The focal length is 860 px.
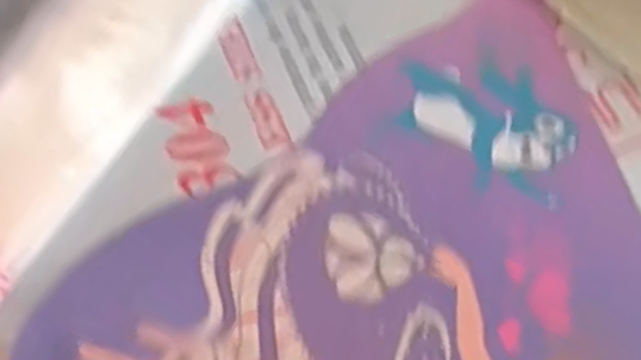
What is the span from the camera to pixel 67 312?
0.595 m

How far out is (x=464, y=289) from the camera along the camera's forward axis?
0.614m

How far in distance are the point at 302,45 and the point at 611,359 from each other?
1.124 ft

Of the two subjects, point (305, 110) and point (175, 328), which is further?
point (305, 110)

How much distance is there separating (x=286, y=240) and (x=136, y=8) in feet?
0.781

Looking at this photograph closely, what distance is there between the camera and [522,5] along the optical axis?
0.742 meters

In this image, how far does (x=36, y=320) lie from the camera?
0.593m

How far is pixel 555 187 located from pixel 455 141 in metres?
0.085

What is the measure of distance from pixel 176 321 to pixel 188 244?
0.191 feet

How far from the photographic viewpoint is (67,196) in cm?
64.1

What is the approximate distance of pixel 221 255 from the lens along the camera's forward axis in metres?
0.624

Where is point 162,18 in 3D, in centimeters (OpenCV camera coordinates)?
(-12.9, -13.2, 71.1)

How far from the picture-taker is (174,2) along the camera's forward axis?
72.1 cm

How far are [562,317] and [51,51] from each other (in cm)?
43.6

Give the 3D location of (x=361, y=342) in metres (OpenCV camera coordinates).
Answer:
(0.028, 0.110, 0.592)

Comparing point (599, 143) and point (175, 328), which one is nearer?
point (175, 328)

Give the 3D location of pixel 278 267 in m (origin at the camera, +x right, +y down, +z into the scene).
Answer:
(-0.030, 0.062, 0.620)

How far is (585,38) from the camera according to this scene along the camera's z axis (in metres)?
0.729

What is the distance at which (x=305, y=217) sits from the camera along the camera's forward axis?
2.109 ft

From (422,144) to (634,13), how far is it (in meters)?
0.240
